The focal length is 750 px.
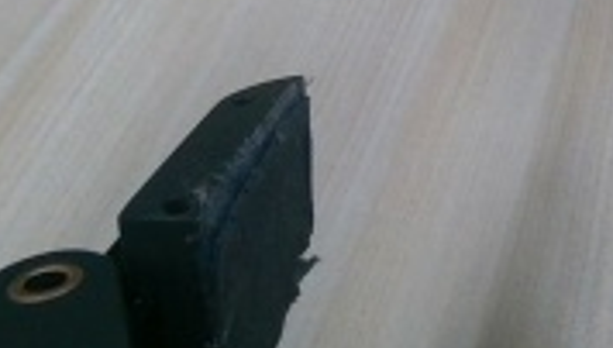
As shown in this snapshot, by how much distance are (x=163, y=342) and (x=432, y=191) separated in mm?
99

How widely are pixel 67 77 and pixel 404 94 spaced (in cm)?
8.0

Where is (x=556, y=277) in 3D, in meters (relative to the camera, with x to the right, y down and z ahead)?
(0.052, 0.022, 0.154)

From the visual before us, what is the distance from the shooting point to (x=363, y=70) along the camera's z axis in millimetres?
182

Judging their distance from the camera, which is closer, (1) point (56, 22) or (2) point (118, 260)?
(2) point (118, 260)

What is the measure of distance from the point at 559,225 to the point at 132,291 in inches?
4.31

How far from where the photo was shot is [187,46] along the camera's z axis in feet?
0.627

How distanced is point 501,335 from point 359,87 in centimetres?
6.6

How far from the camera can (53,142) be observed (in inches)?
7.24

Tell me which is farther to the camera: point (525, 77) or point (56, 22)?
point (56, 22)

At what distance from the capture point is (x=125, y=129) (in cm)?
18.3

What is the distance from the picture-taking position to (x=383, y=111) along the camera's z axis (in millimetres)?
176

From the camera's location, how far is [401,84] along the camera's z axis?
179 millimetres

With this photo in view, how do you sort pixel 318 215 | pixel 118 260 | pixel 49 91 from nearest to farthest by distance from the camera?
1. pixel 118 260
2. pixel 318 215
3. pixel 49 91

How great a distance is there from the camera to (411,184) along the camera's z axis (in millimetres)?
167

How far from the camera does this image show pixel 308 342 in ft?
0.512

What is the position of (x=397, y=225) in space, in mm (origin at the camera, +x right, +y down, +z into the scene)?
(20, 11, 164)

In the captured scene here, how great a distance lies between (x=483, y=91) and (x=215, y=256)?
117mm

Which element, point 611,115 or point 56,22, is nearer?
point 611,115

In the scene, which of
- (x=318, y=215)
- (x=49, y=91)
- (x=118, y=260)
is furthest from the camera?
(x=49, y=91)

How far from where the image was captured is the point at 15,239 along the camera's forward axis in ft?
0.573

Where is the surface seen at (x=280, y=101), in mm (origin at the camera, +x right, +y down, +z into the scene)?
(-3, -9, 94)

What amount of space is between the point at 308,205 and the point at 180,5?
0.108 metres
